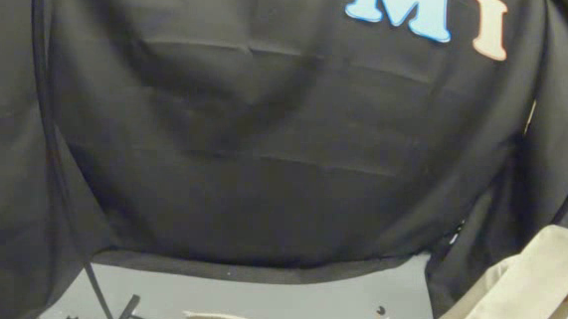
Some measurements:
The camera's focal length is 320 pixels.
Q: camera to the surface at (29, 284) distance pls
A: I'd estimate 76.2 centimetres.
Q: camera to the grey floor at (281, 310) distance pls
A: I'd estimate 110.8 centimetres.
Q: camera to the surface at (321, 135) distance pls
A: I'd estimate 102.9 centimetres.
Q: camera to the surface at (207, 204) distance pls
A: I'd estimate 107.8 centimetres.
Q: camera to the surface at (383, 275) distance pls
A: I'd estimate 138.8 centimetres.
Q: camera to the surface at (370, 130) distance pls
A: I'd estimate 104.6 centimetres.
